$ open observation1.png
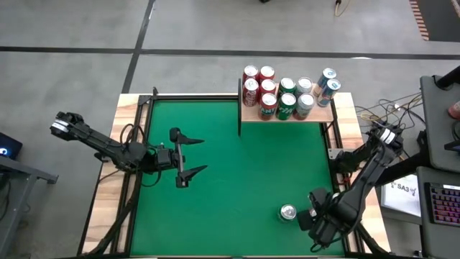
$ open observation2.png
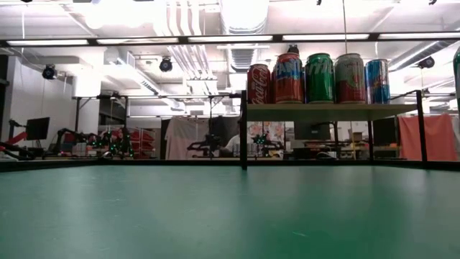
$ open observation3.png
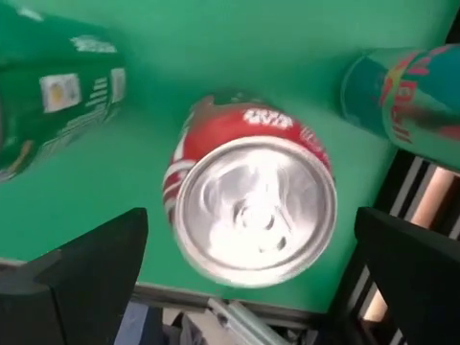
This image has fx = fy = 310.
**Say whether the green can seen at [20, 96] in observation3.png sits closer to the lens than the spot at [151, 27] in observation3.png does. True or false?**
True

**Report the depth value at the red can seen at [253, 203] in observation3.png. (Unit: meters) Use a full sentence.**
Measured from the camera, the red can seen at [253, 203] in observation3.png is 0.102 m away.

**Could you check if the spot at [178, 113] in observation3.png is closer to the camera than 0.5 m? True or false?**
True

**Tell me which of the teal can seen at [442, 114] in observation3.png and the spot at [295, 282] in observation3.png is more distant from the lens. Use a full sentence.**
Given the teal can seen at [442, 114] in observation3.png and the spot at [295, 282] in observation3.png, the farther one from the lens is the spot at [295, 282] in observation3.png.

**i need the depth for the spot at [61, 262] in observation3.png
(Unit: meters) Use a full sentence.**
From the lens, the spot at [61, 262] in observation3.png is about 0.066 m away.

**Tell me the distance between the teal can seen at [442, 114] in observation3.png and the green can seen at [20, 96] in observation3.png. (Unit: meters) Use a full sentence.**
The vector from the teal can seen at [442, 114] in observation3.png to the green can seen at [20, 96] in observation3.png has a length of 0.142 m.

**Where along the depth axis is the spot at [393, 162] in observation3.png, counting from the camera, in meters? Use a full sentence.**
The distance from the camera to the spot at [393, 162] in observation3.png is 0.231 m.

